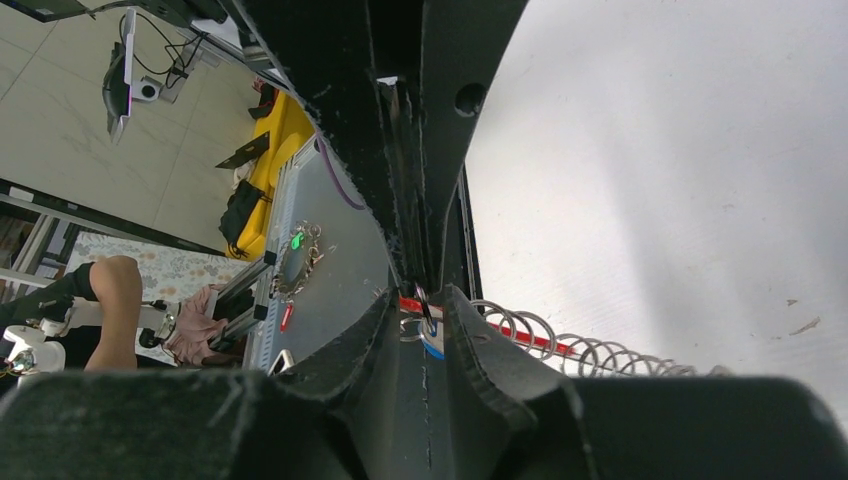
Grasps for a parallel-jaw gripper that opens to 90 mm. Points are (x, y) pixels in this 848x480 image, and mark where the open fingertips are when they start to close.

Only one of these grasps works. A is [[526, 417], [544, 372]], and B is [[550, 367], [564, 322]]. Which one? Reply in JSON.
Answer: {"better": "B", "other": "misses"}

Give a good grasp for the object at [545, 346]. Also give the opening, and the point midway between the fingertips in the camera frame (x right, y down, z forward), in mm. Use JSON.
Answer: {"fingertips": [[551, 367], [565, 321]], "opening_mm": 40, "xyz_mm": [112, 84, 360]}

